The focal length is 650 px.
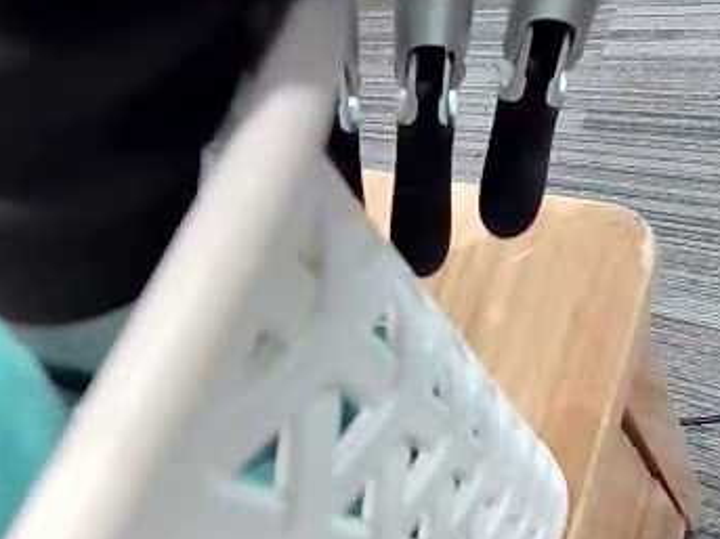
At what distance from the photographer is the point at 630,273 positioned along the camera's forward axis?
23.0 centimetres

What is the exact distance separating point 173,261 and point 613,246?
0.202m

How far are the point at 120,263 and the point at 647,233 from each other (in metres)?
0.204

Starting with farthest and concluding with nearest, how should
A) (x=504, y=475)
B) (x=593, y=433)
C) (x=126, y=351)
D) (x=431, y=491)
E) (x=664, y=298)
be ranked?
(x=664, y=298) > (x=593, y=433) > (x=504, y=475) > (x=431, y=491) > (x=126, y=351)

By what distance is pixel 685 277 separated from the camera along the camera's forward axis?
714mm

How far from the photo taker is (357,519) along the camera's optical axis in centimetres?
10.5

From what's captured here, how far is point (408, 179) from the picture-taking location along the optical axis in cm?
14.1

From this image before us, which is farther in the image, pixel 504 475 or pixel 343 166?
pixel 504 475

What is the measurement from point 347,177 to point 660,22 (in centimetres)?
95.7

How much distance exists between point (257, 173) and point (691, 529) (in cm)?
66.7

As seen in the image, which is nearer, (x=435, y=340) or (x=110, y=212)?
(x=110, y=212)

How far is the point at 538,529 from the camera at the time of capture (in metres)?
0.196

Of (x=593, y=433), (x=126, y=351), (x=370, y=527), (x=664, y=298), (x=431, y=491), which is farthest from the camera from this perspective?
(x=664, y=298)

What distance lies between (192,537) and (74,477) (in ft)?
0.050

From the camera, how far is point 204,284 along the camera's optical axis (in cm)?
6.6

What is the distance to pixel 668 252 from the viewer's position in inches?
29.09

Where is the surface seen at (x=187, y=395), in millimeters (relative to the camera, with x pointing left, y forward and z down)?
(16, 66, 12)

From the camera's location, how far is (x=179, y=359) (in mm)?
65

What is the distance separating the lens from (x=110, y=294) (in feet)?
0.263

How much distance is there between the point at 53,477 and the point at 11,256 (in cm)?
2.3

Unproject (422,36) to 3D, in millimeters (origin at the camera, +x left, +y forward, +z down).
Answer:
(-12, 126, -46)

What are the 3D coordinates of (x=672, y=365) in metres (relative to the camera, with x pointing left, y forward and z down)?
(-0.332, 0.676, 0.103)
